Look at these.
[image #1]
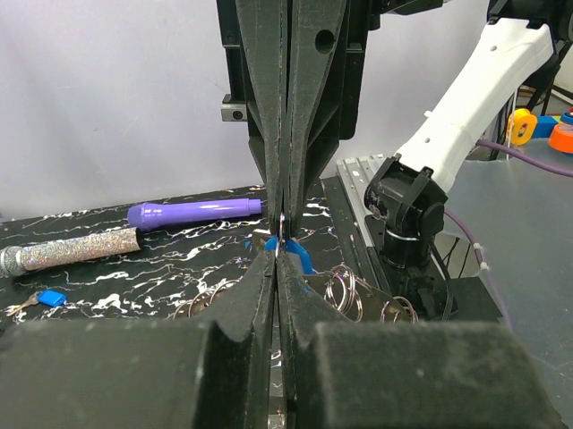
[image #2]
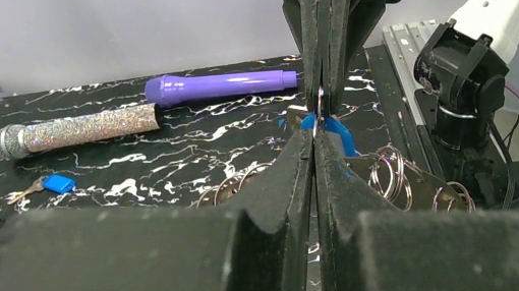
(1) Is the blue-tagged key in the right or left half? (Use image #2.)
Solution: left
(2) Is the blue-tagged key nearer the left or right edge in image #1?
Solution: left
